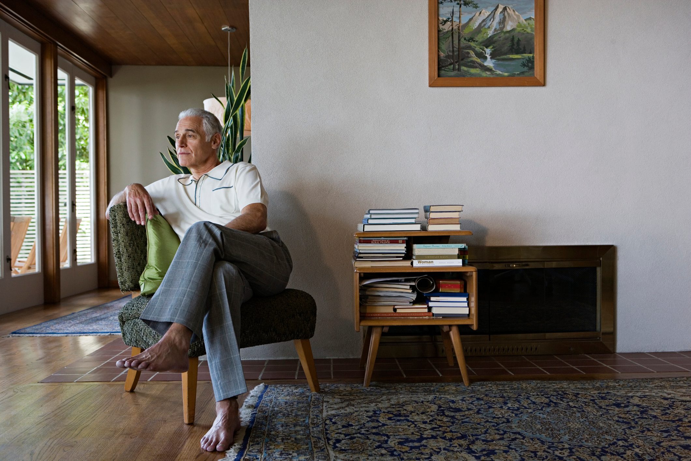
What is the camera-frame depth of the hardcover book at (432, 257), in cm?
217.6
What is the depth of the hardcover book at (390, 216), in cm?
224.6
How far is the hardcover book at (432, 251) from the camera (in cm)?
218.0
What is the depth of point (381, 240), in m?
2.238
